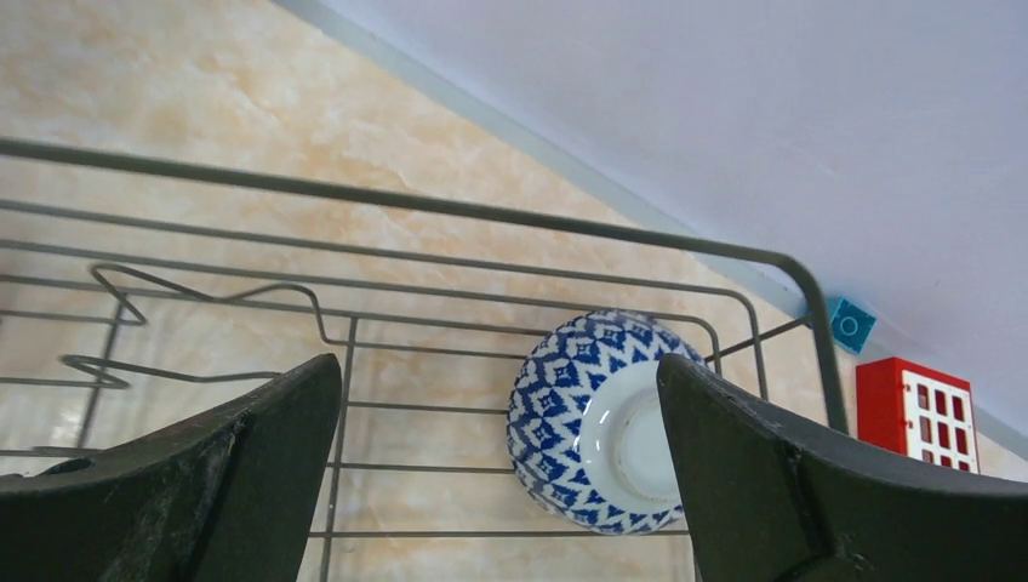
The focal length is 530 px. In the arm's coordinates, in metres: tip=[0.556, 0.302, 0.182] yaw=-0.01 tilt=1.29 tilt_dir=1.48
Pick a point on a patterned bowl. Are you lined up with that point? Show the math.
Patterned bowl: at (587, 441)
Going straight down, the gripper lands at: (431, 441)
Offset right in the image ≈ 0.059 m
Offset up in the image ≈ -0.008 m
Image right, in the arm's axes = (cos(yaw), sin(yaw)) = (cos(-0.01), sin(-0.01)) = (1.000, -0.010)
Image up, in the arm's axes = (-sin(yaw), cos(yaw)) = (0.010, 1.000)
Move = offset right × image right + offset up × image up = 0.059 × (1.000, -0.010) + (-0.008) × (0.010, 1.000) = (0.059, -0.009) m
New position = tip + move = (0.556, 0.302) + (0.059, -0.009) = (0.615, 0.293) m
Length of the move = √(0.059² + (-0.009)²) = 0.060 m
Lined up (within 0.02 m)? 0.060 ≥ 0.02, so no
